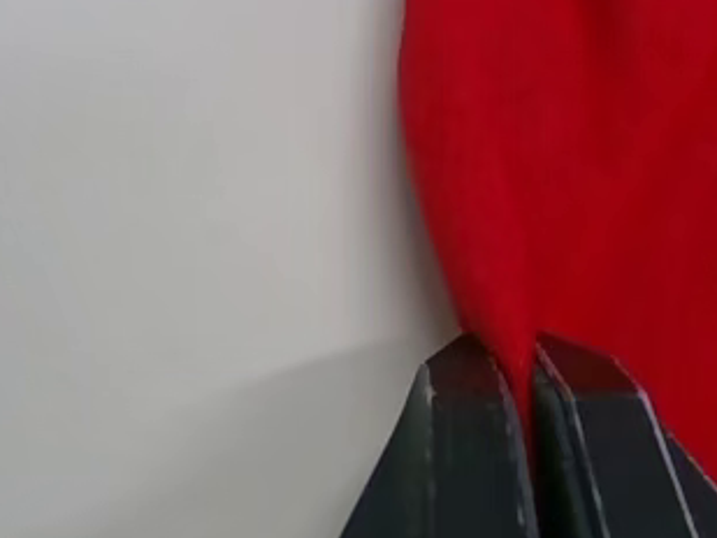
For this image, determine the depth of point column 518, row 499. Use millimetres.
64 millimetres
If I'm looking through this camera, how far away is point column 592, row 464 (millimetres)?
67 millimetres
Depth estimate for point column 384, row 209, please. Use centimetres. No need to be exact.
11 centimetres
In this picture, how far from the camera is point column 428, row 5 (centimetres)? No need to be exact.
12 centimetres
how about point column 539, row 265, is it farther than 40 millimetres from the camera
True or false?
True
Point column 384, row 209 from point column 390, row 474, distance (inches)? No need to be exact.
2 inches
